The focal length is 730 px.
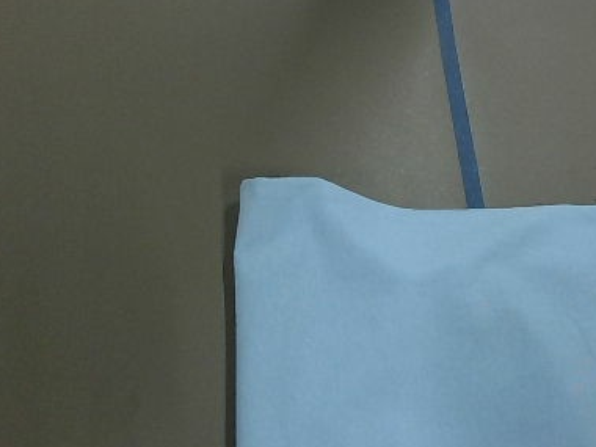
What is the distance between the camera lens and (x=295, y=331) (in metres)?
0.342

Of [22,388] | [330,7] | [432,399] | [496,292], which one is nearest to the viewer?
[22,388]

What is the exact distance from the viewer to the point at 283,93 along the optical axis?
15.55 inches

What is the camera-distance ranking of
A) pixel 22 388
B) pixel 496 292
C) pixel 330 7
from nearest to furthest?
1. pixel 22 388
2. pixel 496 292
3. pixel 330 7

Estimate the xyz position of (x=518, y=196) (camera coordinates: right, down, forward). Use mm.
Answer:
(121, -15, 393)

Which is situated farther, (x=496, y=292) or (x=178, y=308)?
(x=496, y=292)

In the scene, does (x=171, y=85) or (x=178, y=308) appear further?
(x=171, y=85)

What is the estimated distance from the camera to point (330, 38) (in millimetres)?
415

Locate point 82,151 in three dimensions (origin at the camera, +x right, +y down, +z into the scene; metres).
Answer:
(-0.103, -0.035, 0.363)

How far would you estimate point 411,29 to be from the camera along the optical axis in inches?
16.82

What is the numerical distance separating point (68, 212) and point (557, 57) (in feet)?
0.970

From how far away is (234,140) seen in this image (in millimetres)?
379

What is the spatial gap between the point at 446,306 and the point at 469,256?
0.032 meters

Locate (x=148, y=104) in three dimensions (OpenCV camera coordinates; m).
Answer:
(-0.075, -0.060, 0.379)

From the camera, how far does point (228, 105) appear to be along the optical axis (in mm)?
386

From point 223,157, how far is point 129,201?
0.168ft

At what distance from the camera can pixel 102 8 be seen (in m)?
0.398

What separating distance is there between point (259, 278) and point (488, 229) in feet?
0.412

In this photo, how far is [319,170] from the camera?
0.380 meters

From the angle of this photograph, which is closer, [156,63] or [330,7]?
[156,63]

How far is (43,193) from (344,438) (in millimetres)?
179

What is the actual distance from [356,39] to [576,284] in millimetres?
183

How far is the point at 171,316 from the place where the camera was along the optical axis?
337mm
